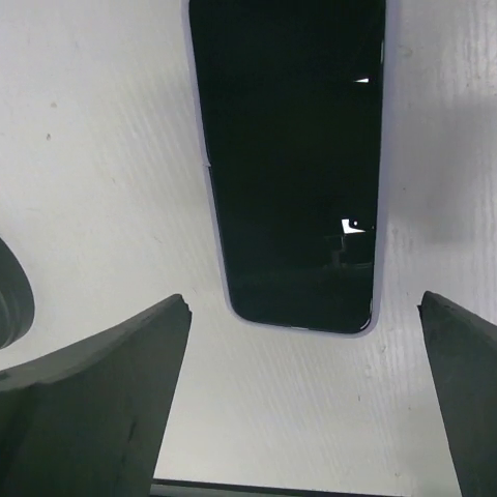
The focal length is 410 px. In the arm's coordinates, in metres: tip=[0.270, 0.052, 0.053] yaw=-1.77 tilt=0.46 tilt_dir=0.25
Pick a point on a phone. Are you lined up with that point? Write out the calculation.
Phone: at (290, 69)
Going straight down, the gripper lands at: (322, 259)
Gap right in the picture ≈ -0.012 m
Gap up in the picture ≈ 0.077 m
Picture right, in the arm's axes = (cos(yaw), sin(yaw)) = (cos(-1.77), sin(-1.77)) = (-0.198, -0.980)
Picture up, in the arm's axes = (-sin(yaw), cos(yaw)) = (0.980, -0.198)
Move = gap right × picture right + gap up × picture up = -0.012 × (-0.198, -0.980) + 0.077 × (0.980, -0.198) = (0.078, -0.003) m
Goal = tip + move = (0.270, 0.052) + (0.078, -0.003) = (0.348, 0.049) m
Distance to move = √(0.078² + (-0.003)²) = 0.078 m
Lined up (within 0.02 m)? 0.078 ≥ 0.02, so no
